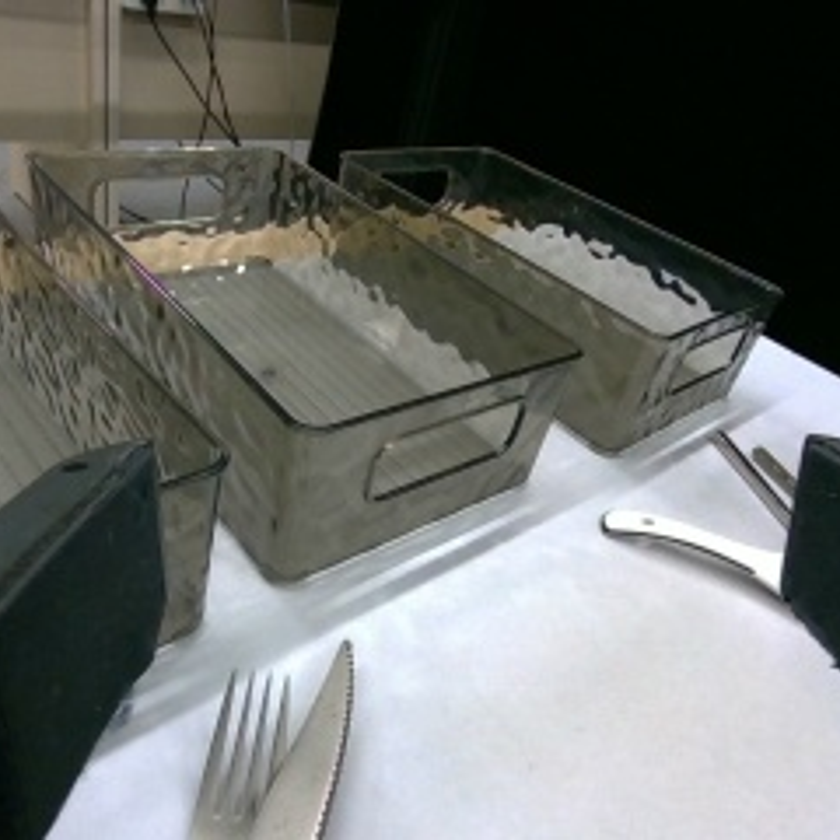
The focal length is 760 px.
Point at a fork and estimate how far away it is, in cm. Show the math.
Pixel: (239, 775)
Edges: (208, 750), (279, 768)
Span in the image = √((279 - 208)² + (768 - 750)²) = 73 px
Actual span ≈ 2.2 cm
Depth = focal length · actual span / span in the image = 760 · 2.2 / 73 = 22.9 cm
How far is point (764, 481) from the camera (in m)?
0.422
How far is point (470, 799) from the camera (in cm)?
23.6
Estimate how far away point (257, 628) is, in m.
0.271
